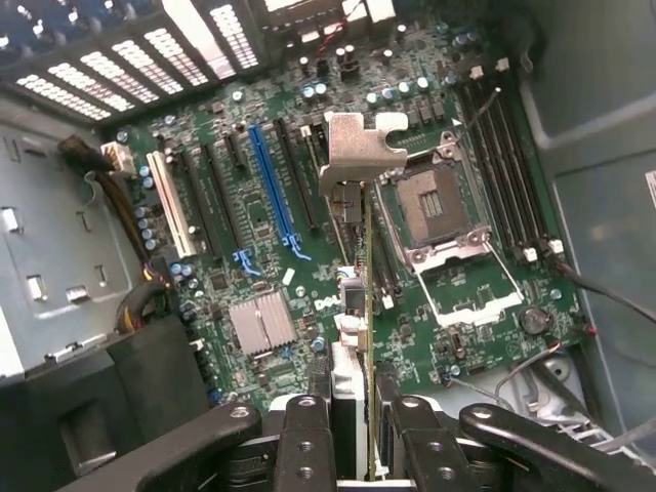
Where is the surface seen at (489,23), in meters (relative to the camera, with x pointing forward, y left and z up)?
(0.313, -0.127, 0.179)

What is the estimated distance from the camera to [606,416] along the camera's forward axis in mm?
332

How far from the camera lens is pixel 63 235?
248mm

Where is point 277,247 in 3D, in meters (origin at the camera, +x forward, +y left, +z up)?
(0.327, 0.040, 0.003)

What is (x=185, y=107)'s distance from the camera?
0.324 metres

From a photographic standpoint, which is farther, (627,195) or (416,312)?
(416,312)

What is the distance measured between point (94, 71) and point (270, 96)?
0.407ft

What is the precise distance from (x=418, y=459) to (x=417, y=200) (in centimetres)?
26.0

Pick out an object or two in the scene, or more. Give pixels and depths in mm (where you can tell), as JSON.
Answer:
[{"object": "open processor socket", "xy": [435, 205], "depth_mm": 320}, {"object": "gpu", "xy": [367, 298]}, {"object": "motherboard", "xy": [257, 236], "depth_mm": 327}]

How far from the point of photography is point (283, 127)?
313mm

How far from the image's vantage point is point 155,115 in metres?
0.325

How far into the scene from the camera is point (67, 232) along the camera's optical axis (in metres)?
0.253

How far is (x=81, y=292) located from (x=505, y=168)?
1.031 ft

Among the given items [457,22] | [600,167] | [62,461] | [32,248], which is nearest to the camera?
[62,461]

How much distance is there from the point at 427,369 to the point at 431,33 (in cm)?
26.9

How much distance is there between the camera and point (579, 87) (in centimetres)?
25.4

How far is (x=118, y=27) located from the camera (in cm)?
21.6

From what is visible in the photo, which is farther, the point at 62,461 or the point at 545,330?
the point at 545,330
